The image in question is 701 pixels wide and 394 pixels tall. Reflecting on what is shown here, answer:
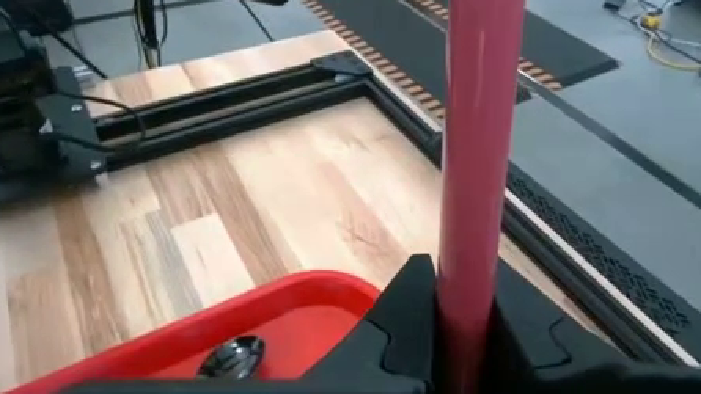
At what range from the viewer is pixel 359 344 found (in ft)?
0.221

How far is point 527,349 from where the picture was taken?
2.51 inches

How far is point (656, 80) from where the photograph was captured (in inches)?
98.89

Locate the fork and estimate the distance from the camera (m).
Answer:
(481, 110), 0.067 m

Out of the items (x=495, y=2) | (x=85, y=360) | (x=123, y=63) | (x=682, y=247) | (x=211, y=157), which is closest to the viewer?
(x=495, y=2)

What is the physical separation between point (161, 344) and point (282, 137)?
0.278 m

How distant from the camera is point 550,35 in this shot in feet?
9.356

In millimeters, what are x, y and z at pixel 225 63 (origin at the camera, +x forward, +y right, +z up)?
(683, -162, 175)

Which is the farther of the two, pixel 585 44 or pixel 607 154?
pixel 585 44

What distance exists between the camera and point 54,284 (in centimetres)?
44.1

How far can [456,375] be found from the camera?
0.083 metres

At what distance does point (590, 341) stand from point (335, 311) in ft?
1.192

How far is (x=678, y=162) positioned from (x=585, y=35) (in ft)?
3.842

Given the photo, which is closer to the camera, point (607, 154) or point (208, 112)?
point (208, 112)

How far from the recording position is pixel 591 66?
260.2 cm

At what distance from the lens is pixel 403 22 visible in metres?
2.835

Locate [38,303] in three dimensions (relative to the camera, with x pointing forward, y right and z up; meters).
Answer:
(0.427, -0.248, -0.085)

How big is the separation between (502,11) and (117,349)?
383mm
